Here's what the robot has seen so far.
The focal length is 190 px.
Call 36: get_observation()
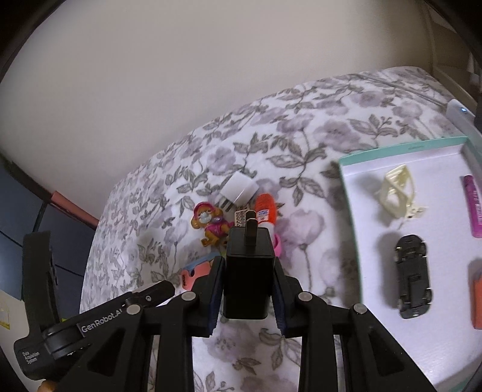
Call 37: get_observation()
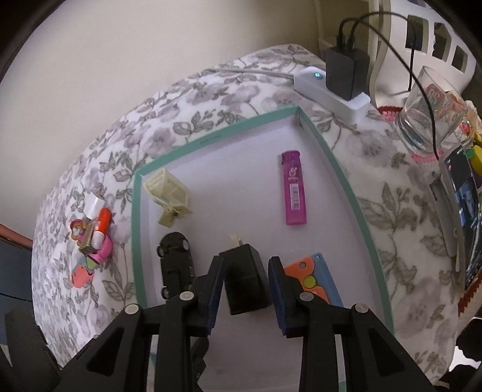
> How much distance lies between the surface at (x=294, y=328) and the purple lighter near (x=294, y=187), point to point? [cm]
13.1 cm
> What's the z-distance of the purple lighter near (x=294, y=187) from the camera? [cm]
17.1 cm
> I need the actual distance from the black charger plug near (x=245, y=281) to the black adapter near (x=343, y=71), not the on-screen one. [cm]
23.3 cm
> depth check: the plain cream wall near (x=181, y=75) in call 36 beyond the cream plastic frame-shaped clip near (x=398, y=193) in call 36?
yep
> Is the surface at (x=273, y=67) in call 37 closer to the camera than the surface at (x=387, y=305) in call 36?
nope
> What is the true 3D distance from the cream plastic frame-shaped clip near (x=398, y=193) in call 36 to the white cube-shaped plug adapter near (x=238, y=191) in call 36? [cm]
19.4 cm
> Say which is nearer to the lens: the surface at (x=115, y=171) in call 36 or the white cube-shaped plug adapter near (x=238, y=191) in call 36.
the white cube-shaped plug adapter near (x=238, y=191) in call 36
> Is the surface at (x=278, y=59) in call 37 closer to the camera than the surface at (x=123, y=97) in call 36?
yep
